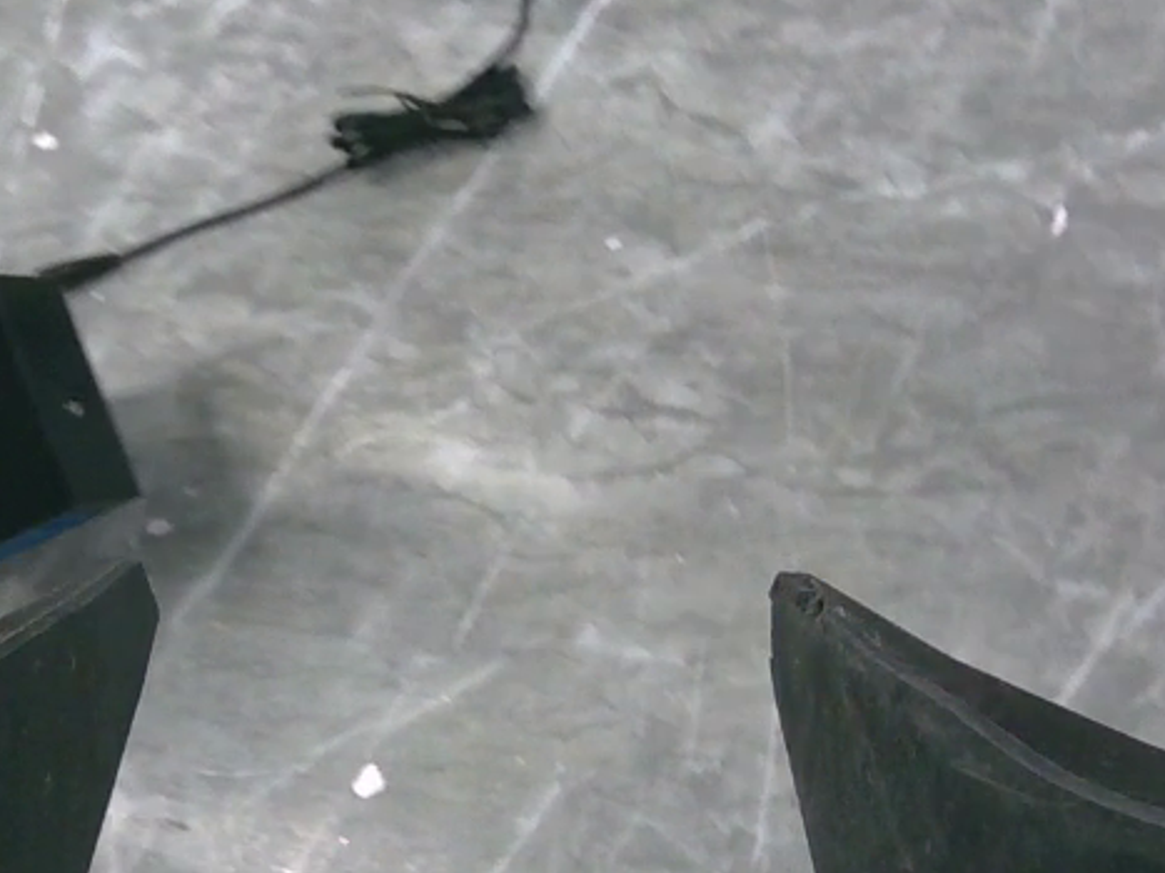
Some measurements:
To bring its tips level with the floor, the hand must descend 0.18 m.
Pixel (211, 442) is 0.00 m above the floor.
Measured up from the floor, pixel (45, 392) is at 0.07 m.
